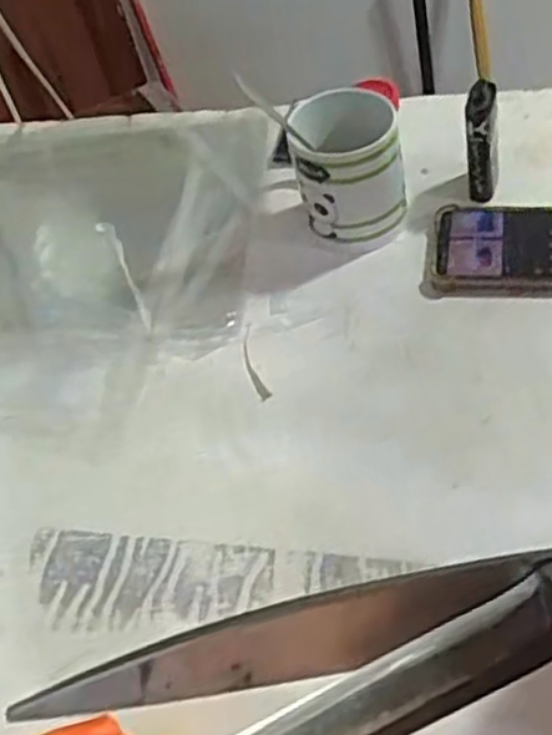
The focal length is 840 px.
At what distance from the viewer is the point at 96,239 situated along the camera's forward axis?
68.5 cm

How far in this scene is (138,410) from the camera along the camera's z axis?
587mm

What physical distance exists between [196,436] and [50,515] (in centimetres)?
10.0

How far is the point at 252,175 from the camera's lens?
703 mm

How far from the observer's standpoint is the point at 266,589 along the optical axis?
0.490 meters

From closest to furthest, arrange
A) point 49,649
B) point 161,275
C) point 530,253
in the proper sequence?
point 49,649
point 530,253
point 161,275

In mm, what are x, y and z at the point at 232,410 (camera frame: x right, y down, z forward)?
(-28, 27, 569)

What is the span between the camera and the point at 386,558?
0.484 m

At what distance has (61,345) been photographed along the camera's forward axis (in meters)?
0.638

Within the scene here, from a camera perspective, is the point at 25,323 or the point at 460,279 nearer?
the point at 460,279

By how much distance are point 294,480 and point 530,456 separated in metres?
0.144

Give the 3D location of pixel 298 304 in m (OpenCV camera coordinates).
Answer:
(0.017, -0.046, 0.612)

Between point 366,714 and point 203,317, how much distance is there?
17.59 inches

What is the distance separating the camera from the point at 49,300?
0.663 meters

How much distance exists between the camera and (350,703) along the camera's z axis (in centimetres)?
18.7

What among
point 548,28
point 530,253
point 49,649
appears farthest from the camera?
point 548,28

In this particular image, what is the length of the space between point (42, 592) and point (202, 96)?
1.638m

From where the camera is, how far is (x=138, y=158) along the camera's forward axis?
0.742 m

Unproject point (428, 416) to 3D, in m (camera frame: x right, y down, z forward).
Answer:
(0.097, 0.031, 0.539)

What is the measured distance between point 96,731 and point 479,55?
1.876 m

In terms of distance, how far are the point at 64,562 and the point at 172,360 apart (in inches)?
5.92

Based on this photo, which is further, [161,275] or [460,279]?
[161,275]

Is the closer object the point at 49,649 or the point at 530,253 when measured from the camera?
the point at 49,649
